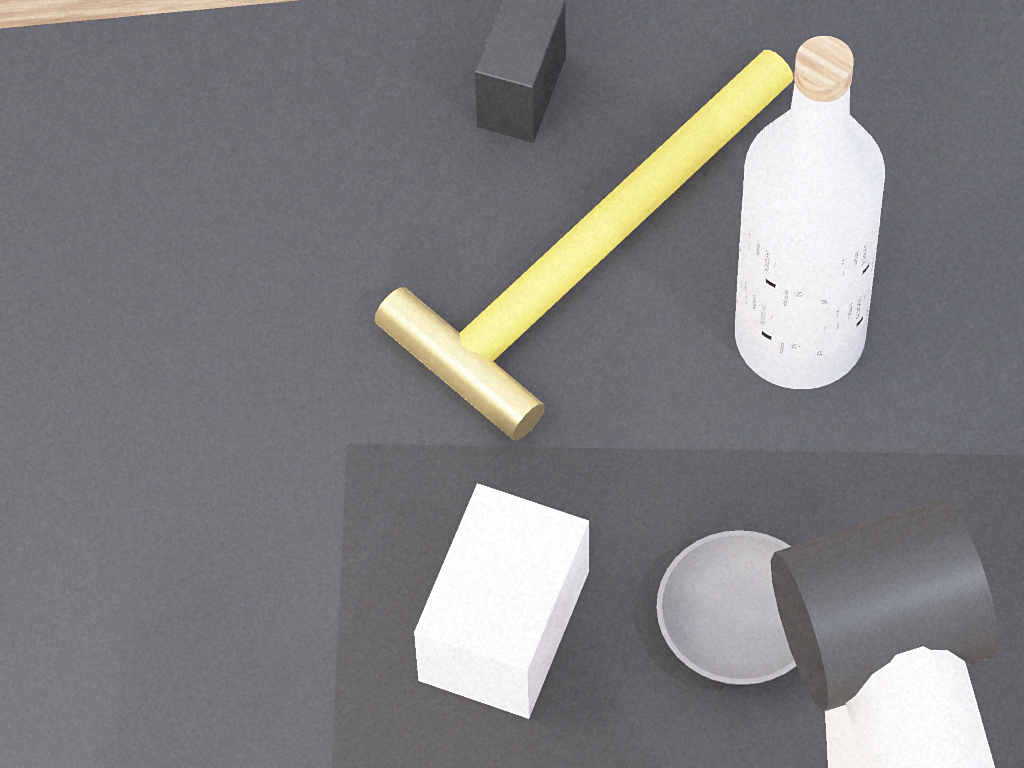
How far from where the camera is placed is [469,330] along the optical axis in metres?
2.561

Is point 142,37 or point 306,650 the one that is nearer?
point 306,650

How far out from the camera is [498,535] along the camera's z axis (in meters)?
2.452

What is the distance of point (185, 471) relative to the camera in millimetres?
2550

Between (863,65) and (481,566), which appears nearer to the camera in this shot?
(481,566)

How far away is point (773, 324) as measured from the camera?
250.8 cm

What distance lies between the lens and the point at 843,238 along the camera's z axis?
2415 mm

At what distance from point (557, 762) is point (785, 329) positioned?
0.901 ft

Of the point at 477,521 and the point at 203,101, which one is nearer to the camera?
the point at 477,521

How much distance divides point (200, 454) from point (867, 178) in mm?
428

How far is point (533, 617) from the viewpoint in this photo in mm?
2430

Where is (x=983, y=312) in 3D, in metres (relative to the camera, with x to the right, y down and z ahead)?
(0.273, -0.041, 2.589)

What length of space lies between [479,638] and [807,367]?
0.265 metres

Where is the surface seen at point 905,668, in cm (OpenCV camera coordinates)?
(18.4, 13.3, 208.9)

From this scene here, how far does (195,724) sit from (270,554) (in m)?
0.111

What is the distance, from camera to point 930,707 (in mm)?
2088

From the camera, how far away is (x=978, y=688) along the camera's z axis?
2.481 meters
